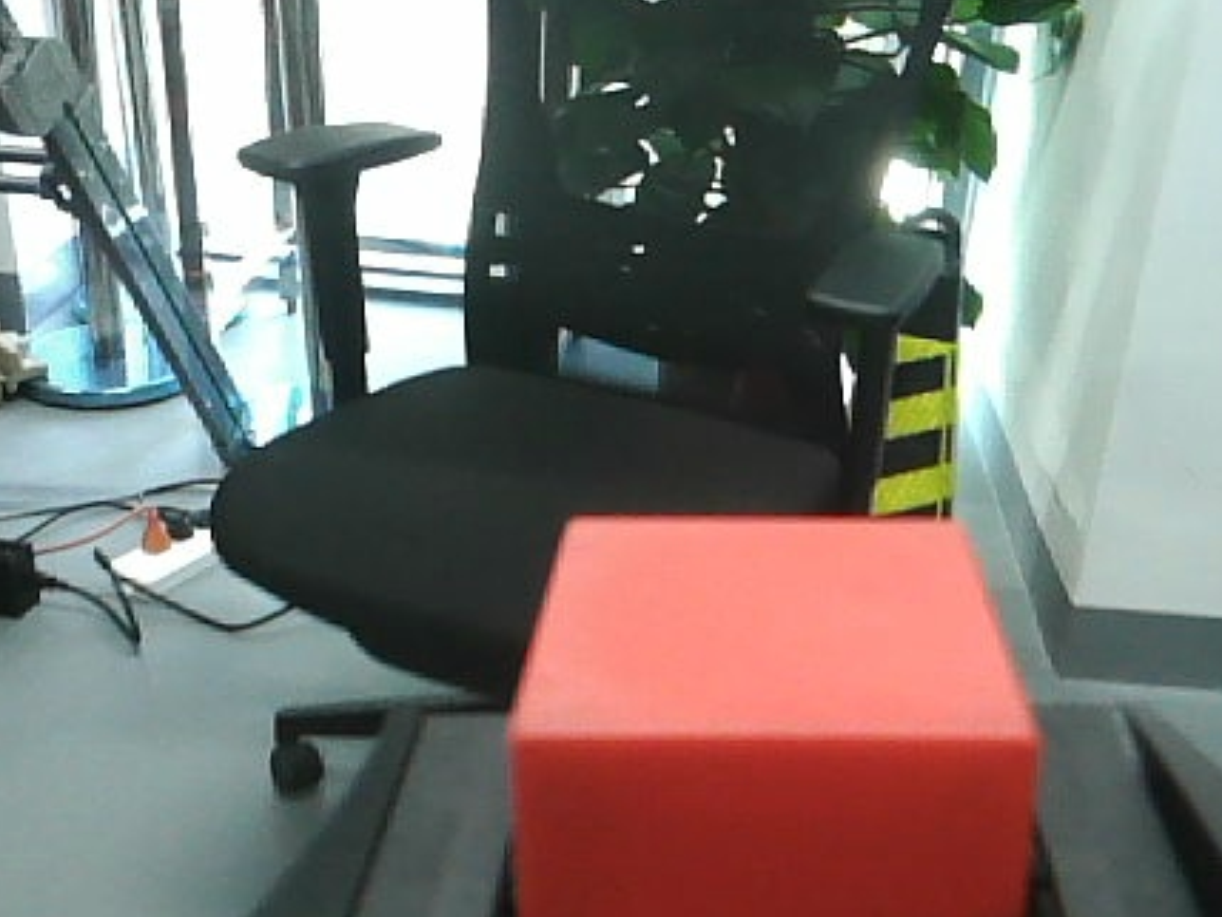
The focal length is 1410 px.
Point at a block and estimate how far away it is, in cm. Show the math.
Position in the image: (773, 736)
Edges: (517, 825), (1029, 825)
Apparent size = 1029 - 517 = 512 px
Real size ~ 3.2 cm
Distance from the camera = focal length * real size / apparent size = 1410 * 3.2 / 512 = 8.8 cm
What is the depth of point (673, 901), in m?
0.090
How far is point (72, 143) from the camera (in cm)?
161.4
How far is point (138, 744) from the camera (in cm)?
161.7
